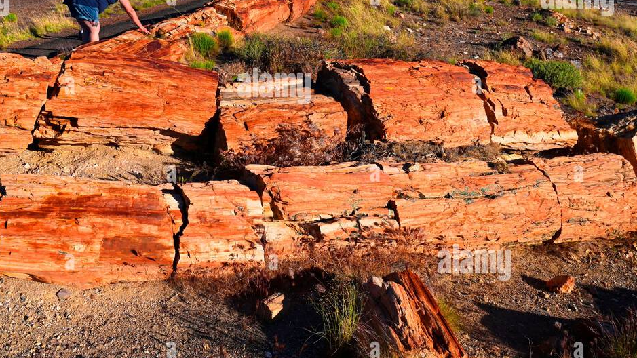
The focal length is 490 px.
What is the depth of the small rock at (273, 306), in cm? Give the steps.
Edges: (272, 294), (272, 321)
Real span ≈ 21.4 cm
Apparent span = 321 − 294 = 27 px
Depth = focal length × real span ÷ apparent span = 490 × 21.4 ÷ 27 = 388.4 cm
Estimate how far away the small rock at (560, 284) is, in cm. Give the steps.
Edges: (545, 284), (575, 284)
Real span ≈ 27.3 cm
Apparent span = 575 − 545 = 30 px
Depth = focal length × real span ÷ apparent span = 490 × 27.3 ÷ 30 = 445.9 cm
